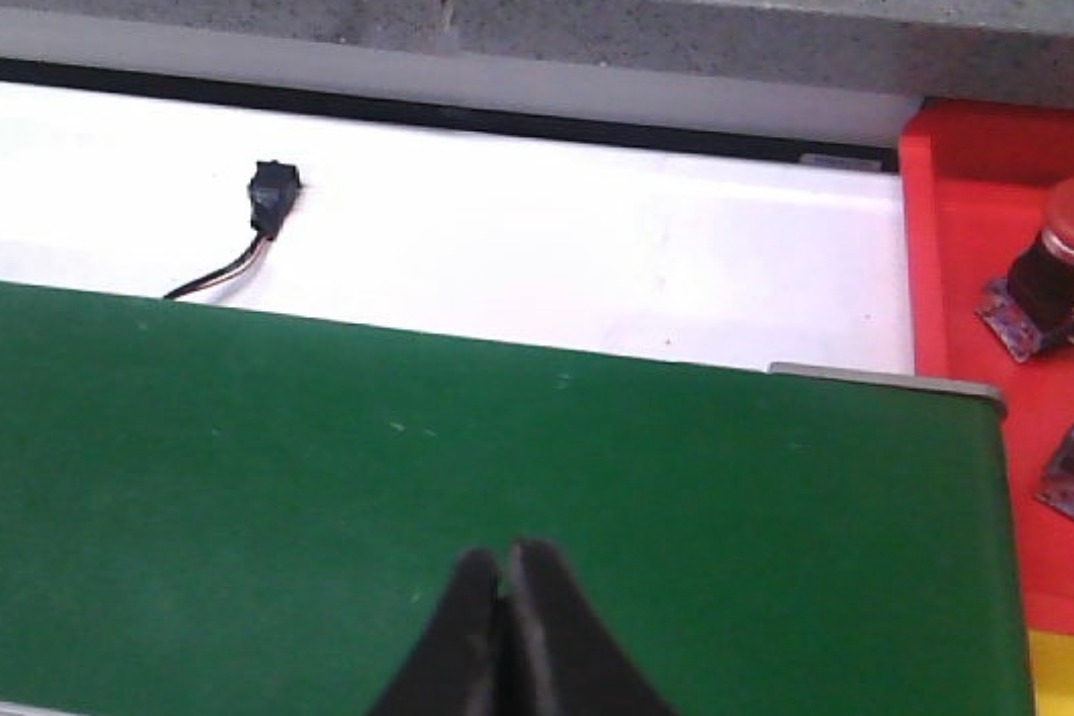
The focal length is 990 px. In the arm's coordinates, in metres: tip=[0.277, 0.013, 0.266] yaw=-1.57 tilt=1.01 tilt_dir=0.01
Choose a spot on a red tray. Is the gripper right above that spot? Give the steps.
Red tray: pixel (981, 162)
Spot straight below the gripper: below the image
Offset right in the image ≈ 0.216 m
Offset up in the image ≈ 0.306 m
Image right, in the arm's axes = (cos(yaw), sin(yaw)) = (cos(-1.57), sin(-1.57)) = (0.001, -1.000)
Image up, in the arm's axes = (-sin(yaw), cos(yaw)) = (1.000, 0.001)
Move = offset right × image right + offset up × image up = 0.216 × (0.001, -1.000) + 0.306 × (1.000, 0.001) = (0.306, -0.216) m
Goal = tip + move = (0.277, 0.013) + (0.306, -0.216) = (0.583, -0.203) m
Length of the move = √(0.306² + (-0.216)²) = 0.375 m
Lined up (within 0.02 m)? 0.375 ≥ 0.02, so no
